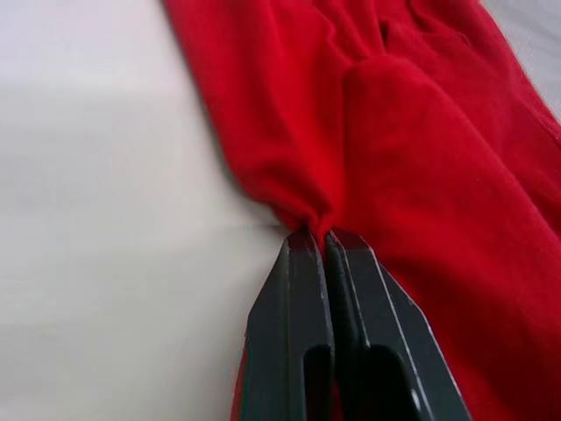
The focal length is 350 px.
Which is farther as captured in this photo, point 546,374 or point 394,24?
point 394,24

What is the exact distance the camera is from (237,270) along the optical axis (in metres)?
0.091

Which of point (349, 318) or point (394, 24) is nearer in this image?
point (349, 318)

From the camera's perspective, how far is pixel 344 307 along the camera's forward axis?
0.065 meters

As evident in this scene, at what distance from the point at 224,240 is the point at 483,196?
79 millimetres

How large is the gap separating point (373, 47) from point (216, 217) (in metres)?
0.099

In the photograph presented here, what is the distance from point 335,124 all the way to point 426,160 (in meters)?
0.031

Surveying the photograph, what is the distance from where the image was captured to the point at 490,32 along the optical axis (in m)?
0.162

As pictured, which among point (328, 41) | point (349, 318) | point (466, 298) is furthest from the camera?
point (328, 41)

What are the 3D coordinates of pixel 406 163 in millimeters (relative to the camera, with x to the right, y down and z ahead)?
(39, -14, 107)

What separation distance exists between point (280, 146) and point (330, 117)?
25 mm

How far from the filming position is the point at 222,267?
9.0 centimetres

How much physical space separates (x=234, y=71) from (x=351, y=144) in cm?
4.5

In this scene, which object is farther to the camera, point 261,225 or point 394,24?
point 394,24

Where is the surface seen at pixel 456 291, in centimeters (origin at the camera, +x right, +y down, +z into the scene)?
(4.6, 2.1, 9.0)

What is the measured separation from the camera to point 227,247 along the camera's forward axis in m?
0.093

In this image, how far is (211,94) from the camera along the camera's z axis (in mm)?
107

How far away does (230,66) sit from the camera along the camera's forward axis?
0.111 m

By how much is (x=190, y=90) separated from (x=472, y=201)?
9.2 centimetres

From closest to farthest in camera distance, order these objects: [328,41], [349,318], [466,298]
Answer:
[349,318], [466,298], [328,41]

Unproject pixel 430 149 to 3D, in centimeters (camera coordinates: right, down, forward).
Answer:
(4.8, -1.9, 10.9)

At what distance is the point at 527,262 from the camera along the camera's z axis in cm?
9.5

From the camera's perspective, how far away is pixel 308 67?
12.2cm
